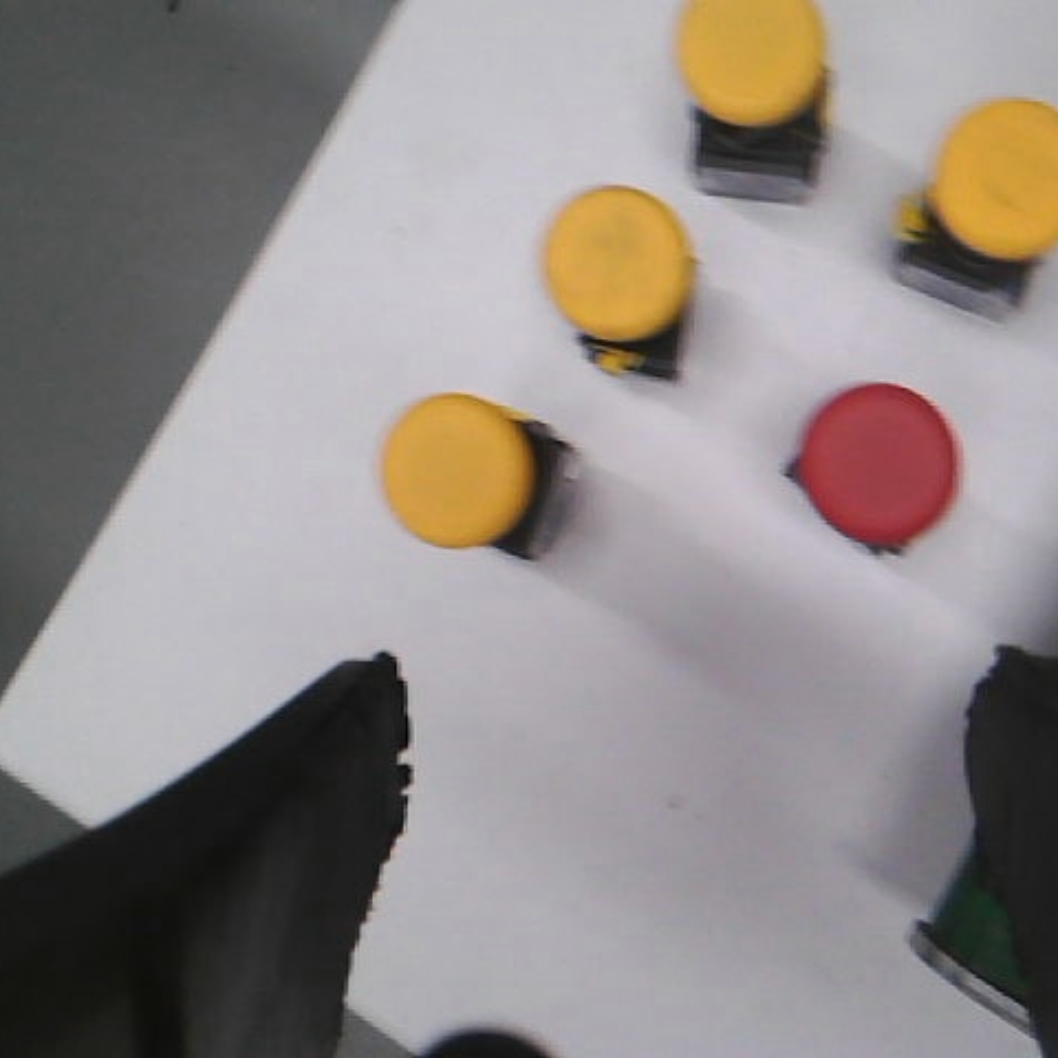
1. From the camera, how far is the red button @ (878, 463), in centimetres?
About 25.8 cm.
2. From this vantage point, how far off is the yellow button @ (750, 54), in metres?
About 0.267 m.
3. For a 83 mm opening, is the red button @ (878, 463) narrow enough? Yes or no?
Yes.
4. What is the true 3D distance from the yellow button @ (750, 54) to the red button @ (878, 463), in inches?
About 4.2 in.
